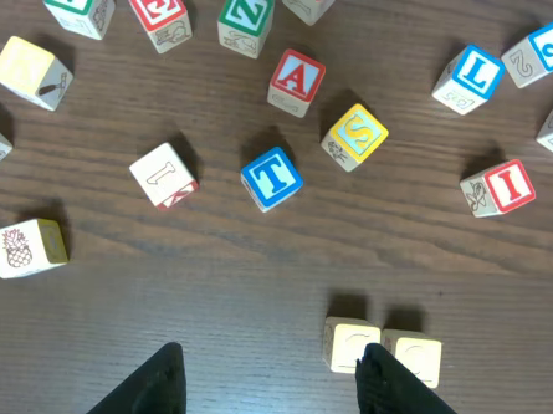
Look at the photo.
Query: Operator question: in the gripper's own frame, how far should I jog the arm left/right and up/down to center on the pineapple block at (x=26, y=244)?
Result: 14.7 centimetres left and 4.6 centimetres down.
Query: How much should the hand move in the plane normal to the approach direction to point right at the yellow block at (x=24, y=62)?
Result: 15.4 centimetres left and 5.3 centimetres up.
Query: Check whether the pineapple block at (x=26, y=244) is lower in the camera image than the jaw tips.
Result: No.
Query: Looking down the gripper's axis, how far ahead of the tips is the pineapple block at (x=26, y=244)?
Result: Approximately 14.3 centimetres.
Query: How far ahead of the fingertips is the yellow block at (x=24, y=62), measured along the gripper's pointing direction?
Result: Approximately 20.1 centimetres.
